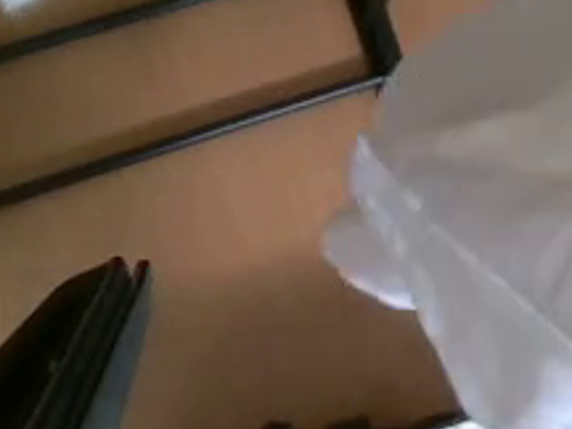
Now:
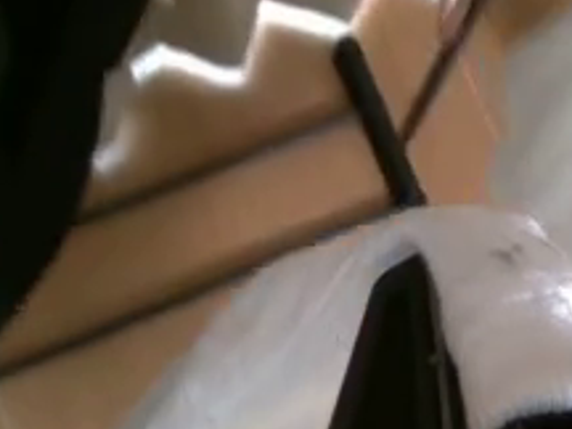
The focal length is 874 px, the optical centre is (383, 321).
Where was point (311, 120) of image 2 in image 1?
out of view
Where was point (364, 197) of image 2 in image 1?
[335, 61]
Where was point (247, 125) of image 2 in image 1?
out of view
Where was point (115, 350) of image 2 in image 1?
[27, 222]
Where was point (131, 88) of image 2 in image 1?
out of view
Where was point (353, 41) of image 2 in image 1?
out of view
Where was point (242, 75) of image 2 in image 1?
out of view
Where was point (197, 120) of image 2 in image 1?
out of view
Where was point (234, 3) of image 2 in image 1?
out of view
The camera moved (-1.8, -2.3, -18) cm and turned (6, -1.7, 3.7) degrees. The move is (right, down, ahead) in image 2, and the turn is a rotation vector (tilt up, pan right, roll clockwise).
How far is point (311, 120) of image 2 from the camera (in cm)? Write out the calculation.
In image 1: out of view, so can't triangulate
Depth by eye ≈ 136.9 cm
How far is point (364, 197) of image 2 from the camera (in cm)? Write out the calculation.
In image 1: (335, 61)
Lens distortion: small
Without the rotation = (335, 61) rotated by (-6, 1.7, -3.7) degrees = (349, 161)
Disparity in y = 161 − 197 = -36 px
Pixels from centre = 161 − 321 = -160 px
Depth = (focal length × move down − pixels from centre × move ahead) / disparity = (874 × (-2.3) − (-160) × (-18)) / (-36) = (-2010.2 − 2880) / (-36) = -4890.2 / (-36) = 135.8 cm
